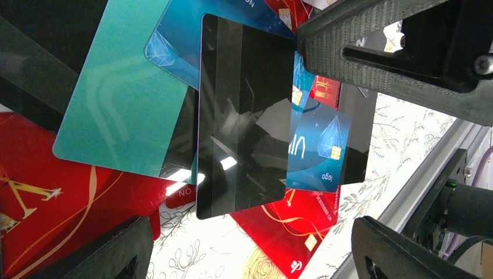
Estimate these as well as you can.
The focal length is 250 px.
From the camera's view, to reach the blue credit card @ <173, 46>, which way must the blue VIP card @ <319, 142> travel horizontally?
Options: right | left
left
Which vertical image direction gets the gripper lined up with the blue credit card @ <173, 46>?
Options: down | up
up
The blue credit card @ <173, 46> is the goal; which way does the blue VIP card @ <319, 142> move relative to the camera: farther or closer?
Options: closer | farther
closer
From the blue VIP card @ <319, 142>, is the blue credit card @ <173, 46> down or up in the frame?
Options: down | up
up
